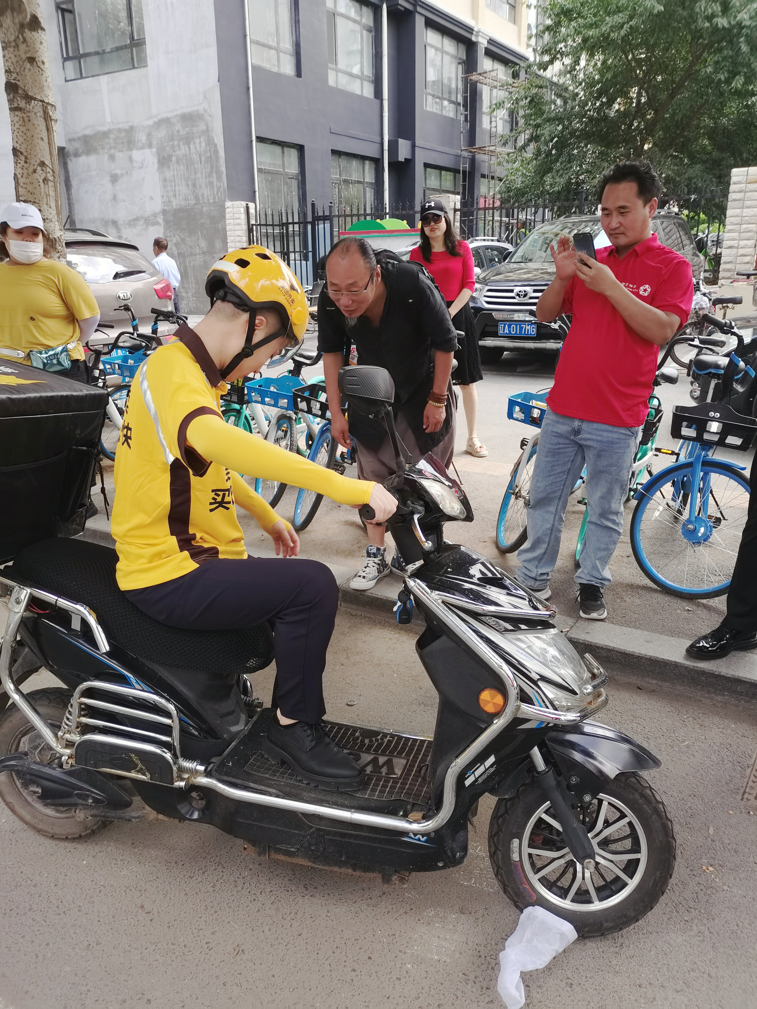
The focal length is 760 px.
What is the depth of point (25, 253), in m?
3.104
